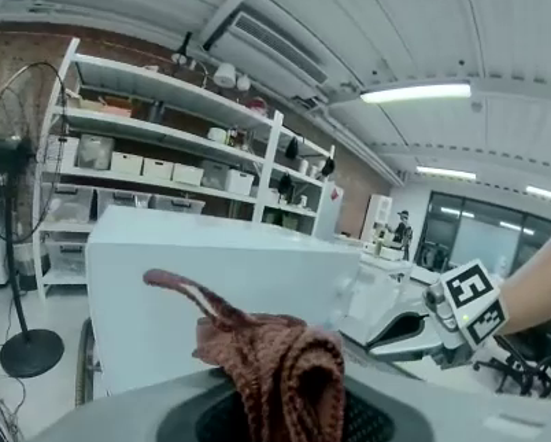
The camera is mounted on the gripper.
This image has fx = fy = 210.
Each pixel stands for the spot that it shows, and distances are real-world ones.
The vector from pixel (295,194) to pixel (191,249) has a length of 300.4 centimetres.
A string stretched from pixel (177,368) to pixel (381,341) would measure 28.8 centimetres.
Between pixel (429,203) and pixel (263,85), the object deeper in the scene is pixel (429,203).
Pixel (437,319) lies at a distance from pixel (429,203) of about 598.1 centimetres.
